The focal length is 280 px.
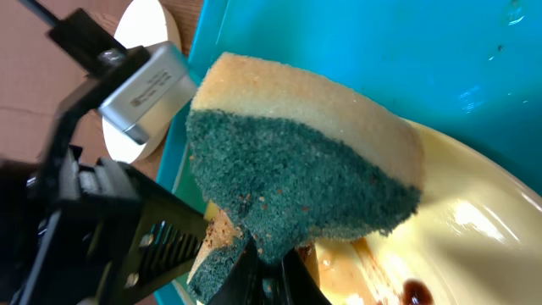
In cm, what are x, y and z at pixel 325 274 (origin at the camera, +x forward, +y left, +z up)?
(13.6, -2.8, -6.1)

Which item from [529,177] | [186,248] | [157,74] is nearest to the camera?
[529,177]

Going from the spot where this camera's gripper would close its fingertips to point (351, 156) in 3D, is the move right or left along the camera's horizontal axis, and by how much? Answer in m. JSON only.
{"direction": "right", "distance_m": 0.025}

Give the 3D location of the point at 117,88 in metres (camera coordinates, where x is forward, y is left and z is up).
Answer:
(0.114, 0.063, 0.026)

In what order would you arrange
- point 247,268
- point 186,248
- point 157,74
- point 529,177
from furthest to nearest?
1. point 186,248
2. point 157,74
3. point 529,177
4. point 247,268

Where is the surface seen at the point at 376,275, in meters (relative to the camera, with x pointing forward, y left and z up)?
(0.120, -0.048, -0.055)

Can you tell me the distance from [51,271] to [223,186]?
0.066 metres

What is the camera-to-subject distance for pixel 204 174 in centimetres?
9.1

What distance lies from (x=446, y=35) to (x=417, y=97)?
1.03 inches

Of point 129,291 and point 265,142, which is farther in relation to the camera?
point 129,291

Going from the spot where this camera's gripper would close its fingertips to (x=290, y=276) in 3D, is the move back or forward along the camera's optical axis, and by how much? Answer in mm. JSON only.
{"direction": "back", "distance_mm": 29}

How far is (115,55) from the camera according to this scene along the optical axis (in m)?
0.118

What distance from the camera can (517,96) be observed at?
0.308 ft

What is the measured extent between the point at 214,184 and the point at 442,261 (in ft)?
0.296

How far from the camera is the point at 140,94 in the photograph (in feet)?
0.388

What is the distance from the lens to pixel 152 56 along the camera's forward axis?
11.8cm

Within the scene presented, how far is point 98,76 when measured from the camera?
0.113m

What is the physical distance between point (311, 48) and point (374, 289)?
12.6 cm

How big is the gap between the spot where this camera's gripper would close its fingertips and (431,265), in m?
0.065

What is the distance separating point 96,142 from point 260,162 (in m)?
0.437

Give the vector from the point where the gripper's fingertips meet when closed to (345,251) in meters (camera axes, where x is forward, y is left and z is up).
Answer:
(0.035, -0.036, -0.012)

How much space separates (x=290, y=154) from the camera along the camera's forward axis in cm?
8.4

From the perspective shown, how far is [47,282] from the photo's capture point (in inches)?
3.64

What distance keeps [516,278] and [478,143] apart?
4.6 cm

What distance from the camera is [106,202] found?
0.104m

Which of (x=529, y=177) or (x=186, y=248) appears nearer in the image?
(x=529, y=177)

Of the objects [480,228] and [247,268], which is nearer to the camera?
[247,268]
